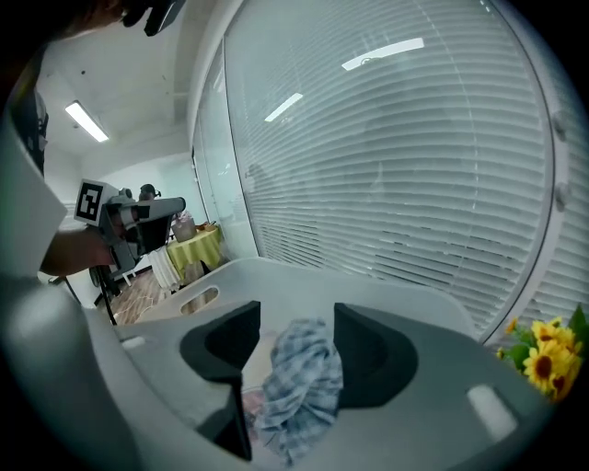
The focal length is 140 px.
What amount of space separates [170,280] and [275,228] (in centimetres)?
192.6

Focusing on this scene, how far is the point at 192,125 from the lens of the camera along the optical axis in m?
1.744

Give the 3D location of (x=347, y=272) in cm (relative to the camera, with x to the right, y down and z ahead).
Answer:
(16.7, 12.6, 42.4)

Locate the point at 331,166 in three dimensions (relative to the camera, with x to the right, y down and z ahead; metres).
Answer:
(0.096, -0.180, 0.342)

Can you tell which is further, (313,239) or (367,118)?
(313,239)

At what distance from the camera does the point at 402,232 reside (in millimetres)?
265

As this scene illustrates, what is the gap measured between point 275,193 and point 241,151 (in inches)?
14.58

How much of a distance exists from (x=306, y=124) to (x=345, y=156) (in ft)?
0.536

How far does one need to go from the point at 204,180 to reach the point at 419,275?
101.86 inches

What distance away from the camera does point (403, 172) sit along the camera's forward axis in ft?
0.737

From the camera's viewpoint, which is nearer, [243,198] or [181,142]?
[243,198]

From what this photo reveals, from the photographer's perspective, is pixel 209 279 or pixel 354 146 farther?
pixel 354 146

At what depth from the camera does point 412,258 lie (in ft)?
0.860

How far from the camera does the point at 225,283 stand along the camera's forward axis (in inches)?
10.39

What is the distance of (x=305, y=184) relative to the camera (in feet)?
1.428

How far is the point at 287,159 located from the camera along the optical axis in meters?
0.452

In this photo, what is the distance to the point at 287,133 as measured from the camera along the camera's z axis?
1.334ft
